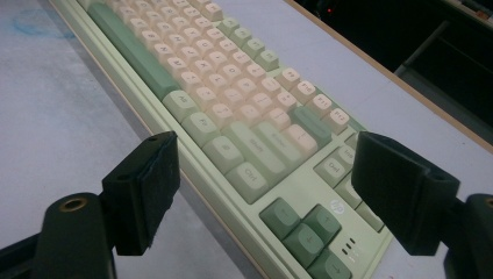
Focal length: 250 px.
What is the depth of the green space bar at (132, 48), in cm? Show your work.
Physical span ≈ 1.7 cm
Opposite edges: (124, 56), (140, 42)
Span in pixels = √((140 − 124)² + (56 − 42)²) = 21 px
Distance from the camera = focal length × physical span ÷ span in pixels = 250 × 1.7 ÷ 21 = 20.2 cm
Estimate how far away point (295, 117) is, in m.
0.196
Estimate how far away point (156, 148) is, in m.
0.082
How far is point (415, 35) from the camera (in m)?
1.382
